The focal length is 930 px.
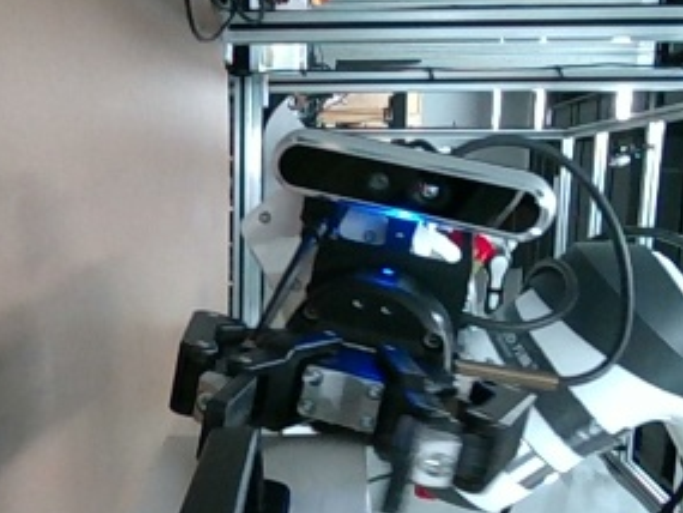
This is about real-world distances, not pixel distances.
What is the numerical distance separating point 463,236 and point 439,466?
0.309 feet

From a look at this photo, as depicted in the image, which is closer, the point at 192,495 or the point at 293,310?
the point at 192,495

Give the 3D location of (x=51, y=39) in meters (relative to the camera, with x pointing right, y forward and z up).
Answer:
(-0.174, 0.553, 0.130)

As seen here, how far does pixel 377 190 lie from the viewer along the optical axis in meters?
0.377

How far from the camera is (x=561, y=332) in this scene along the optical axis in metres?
0.540

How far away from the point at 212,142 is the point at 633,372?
2.735ft

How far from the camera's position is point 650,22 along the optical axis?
137.4 cm

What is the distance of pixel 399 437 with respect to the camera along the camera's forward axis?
1.161 feet

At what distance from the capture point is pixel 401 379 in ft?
1.153

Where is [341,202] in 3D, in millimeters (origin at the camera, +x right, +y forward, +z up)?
(-1, 384, 21)

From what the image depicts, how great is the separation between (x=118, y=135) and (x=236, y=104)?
113.1 centimetres

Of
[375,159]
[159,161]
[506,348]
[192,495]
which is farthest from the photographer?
[159,161]

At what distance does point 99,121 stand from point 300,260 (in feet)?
1.111

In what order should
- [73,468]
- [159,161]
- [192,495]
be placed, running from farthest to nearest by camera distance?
[159,161]
[73,468]
[192,495]

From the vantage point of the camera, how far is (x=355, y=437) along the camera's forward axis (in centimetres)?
35.5

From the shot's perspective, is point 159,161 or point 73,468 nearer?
point 73,468

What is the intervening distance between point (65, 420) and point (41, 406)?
0.049 meters

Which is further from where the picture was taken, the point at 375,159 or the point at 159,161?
the point at 159,161

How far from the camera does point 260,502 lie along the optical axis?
10.31 inches

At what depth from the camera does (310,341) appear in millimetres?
358

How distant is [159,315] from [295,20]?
61.6 cm

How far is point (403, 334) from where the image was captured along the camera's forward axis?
0.358m

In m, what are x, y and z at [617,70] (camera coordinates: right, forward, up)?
(0.539, 1.993, 0.362)
